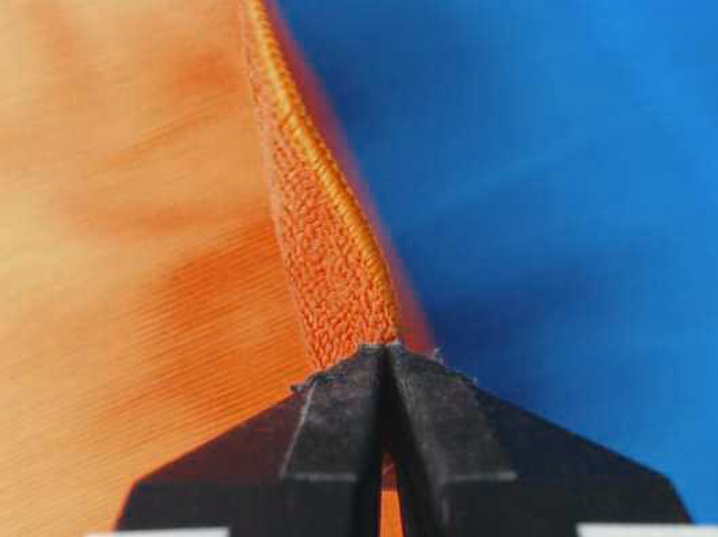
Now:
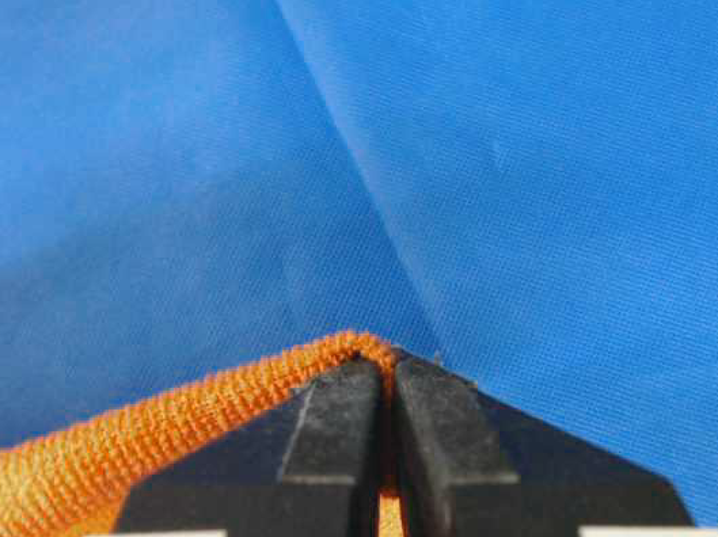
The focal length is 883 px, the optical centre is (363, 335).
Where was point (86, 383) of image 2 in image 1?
[316, 18]
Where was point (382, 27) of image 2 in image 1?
out of view
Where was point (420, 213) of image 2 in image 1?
out of view
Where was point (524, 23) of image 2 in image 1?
out of view
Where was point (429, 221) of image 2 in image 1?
out of view
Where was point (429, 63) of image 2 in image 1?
out of view
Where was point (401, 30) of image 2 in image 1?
out of view
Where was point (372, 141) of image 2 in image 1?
out of view
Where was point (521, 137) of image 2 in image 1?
out of view
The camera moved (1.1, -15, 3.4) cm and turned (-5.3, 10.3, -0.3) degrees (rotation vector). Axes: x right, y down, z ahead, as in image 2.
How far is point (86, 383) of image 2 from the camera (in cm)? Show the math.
Match in image 1: (316, 18)
Lens distortion: small
Without the rotation = (316, 18) rotated by (5.3, -10.3, 0.3) degrees = (150, -89)
Disparity in y = -89 - 383 = -472 px
Pixels from centre = -89 - 335 = -424 px
Depth = (focal length * move down - pixels from centre * move ahead) / disparity = (883 * (-15) - (-424) * 3.4) / (-472) = (-13245 - (-1441.6)) / (-472) = -11803.4 / (-472) = 25.0 cm
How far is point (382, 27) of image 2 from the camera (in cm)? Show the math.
Match in image 1: out of view, so can't triangulate
Depth ≈ 27.5 cm
